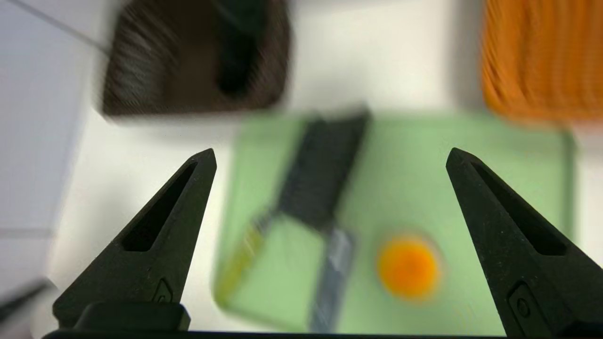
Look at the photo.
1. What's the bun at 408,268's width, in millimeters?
about 56 millimeters
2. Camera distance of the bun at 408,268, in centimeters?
about 29.3 centimeters
